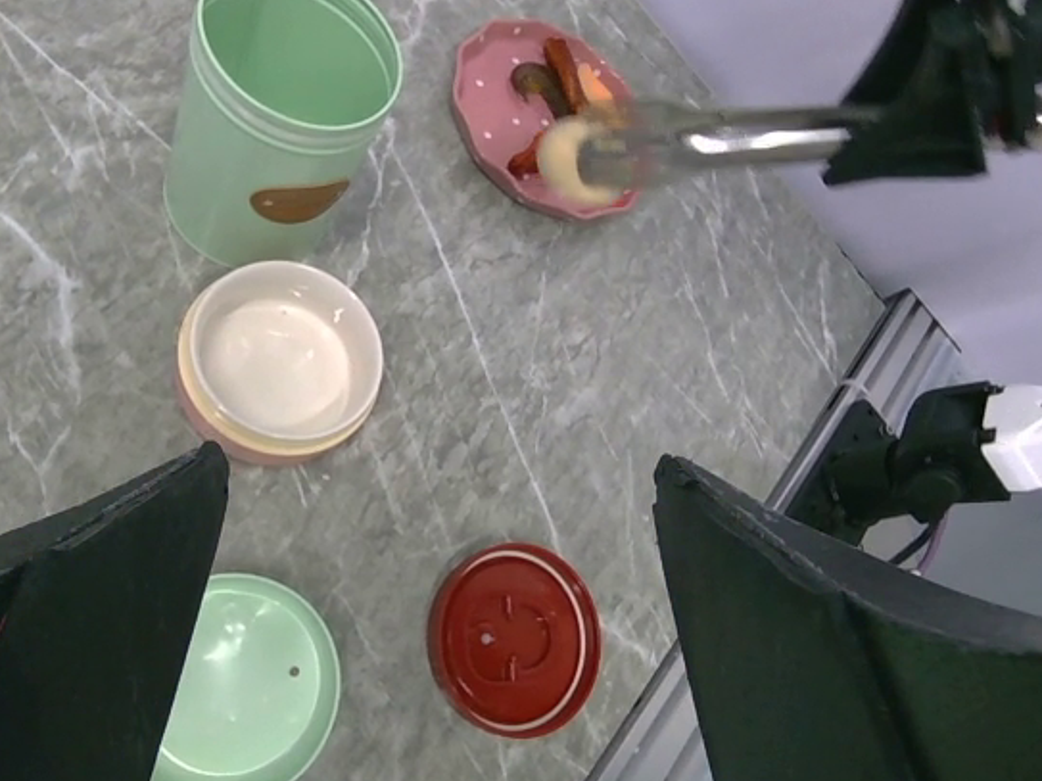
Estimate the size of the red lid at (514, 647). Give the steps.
True size ≈ 11.8 cm
Endpoints: (514, 542), (514, 737)
Size in pixels = 737 − 542 = 195 px
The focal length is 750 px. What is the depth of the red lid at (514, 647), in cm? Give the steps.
Distance = focal length × true size / size in pixels = 750 × 11.8 / 195 = 45.4 cm
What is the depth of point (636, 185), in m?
0.431
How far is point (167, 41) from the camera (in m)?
0.516
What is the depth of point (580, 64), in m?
0.673
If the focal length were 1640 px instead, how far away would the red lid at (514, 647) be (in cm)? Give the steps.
Distance = focal length × true size / size in pixels = 1640 × 11.8 / 195 = 99.2 cm
